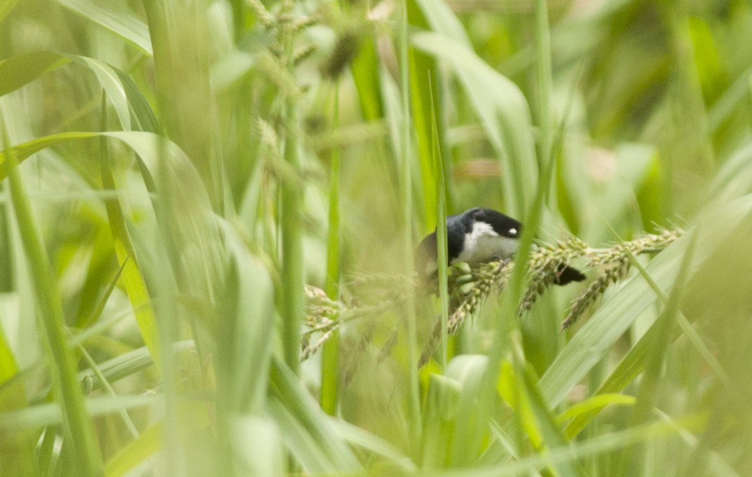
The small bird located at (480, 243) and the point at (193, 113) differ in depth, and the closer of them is the point at (193, 113).
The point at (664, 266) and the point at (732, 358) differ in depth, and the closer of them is the point at (732, 358).
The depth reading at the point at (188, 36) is 24 centimetres.
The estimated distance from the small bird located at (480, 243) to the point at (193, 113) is 26 centimetres.
